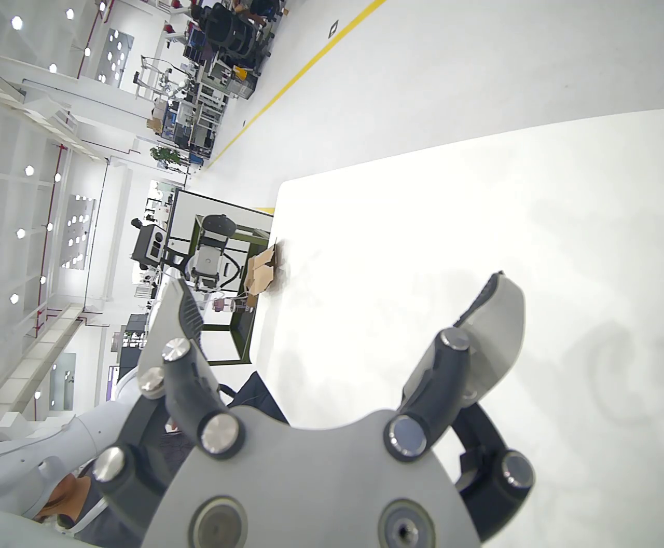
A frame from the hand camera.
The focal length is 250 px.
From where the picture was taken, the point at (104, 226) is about 511 centimeters away.
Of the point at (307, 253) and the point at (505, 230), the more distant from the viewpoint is the point at (307, 253).
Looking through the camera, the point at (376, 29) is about 154 centimeters away.
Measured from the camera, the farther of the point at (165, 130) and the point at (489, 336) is the point at (165, 130).
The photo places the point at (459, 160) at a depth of 31 centimeters.
